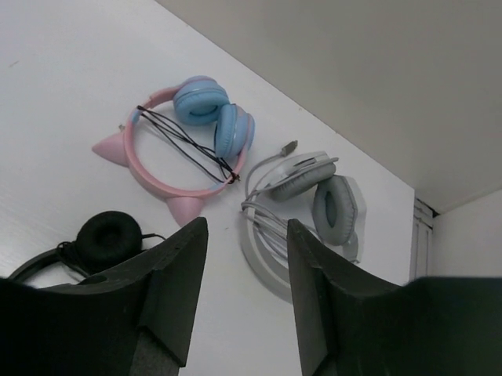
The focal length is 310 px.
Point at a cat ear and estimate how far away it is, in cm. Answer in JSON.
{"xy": [110, 148], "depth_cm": 41.4}
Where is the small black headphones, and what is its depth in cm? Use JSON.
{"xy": [110, 238], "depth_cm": 33.5}
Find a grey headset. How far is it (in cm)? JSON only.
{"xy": [339, 207], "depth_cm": 46.4}
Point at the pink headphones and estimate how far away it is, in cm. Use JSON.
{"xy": [201, 101], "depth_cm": 45.7}
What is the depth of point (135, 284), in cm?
6.9
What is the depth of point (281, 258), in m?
0.464
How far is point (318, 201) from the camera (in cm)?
51.9
